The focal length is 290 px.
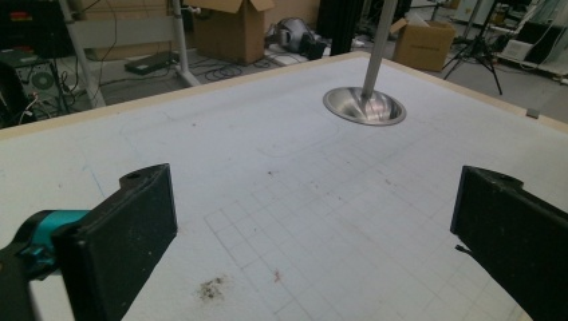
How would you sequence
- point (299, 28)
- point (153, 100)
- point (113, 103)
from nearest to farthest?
point (153, 100)
point (113, 103)
point (299, 28)

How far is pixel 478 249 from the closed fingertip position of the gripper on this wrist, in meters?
0.058

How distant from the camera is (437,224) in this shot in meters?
0.312

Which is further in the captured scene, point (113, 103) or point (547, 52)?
point (547, 52)

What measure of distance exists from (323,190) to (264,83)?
31.2 centimetres

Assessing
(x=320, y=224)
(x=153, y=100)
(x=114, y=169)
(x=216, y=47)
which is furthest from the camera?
(x=216, y=47)

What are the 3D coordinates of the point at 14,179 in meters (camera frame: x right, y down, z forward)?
(-0.298, 0.021, 0.318)

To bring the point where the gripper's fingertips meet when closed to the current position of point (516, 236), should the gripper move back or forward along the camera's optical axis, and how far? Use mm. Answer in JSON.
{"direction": "back", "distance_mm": 48}

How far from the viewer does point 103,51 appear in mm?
2230

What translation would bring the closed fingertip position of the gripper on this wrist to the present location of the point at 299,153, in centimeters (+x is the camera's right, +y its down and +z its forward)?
(1.1, -1.8, 28.4)

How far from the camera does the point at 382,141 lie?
0.439m

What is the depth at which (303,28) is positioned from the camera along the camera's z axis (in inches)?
105.43

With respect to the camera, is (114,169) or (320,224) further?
(114,169)

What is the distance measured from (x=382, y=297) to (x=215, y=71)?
89.53 inches

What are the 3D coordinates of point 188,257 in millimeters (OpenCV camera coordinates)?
(-86, 87, 259)

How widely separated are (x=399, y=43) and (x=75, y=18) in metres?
2.480

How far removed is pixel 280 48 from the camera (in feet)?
9.068

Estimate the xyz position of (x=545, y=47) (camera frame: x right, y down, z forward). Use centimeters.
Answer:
(250.6, -108.5, 277.0)

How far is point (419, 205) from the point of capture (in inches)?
13.09

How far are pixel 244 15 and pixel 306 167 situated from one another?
2134mm

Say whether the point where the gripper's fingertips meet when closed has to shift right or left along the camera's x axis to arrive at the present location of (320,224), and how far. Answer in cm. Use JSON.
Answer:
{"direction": "right", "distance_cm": 2.8}

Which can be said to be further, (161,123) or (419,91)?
(419,91)

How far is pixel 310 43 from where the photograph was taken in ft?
8.505

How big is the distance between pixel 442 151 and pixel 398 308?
10.73 inches

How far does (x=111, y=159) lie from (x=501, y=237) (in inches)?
15.43

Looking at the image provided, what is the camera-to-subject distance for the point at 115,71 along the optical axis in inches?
84.10

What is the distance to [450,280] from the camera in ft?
0.850
